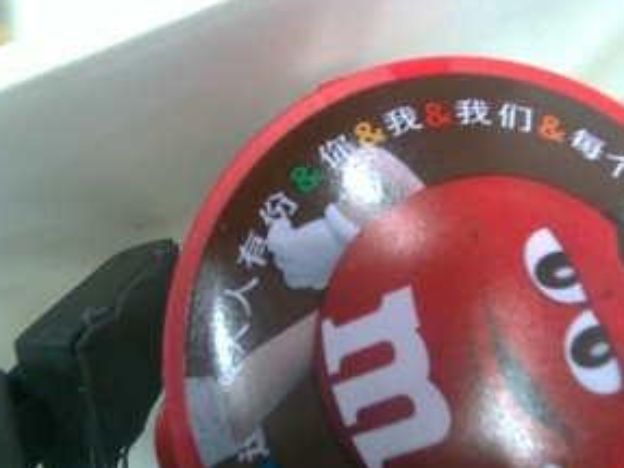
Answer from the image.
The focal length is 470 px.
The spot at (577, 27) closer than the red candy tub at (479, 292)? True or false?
false
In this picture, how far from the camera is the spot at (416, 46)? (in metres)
Its depth is about 0.074 meters.
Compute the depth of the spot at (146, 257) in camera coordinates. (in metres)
Roughly 0.068 meters from the viewpoint.
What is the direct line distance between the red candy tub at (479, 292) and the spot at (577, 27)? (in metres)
I get 0.080 meters.
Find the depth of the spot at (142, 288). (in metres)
0.064 meters, roughly.
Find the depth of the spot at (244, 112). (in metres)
Depth: 0.070 meters.
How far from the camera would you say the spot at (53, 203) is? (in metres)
The depth is 0.069 meters.
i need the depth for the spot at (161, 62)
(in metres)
0.054 meters from the camera.
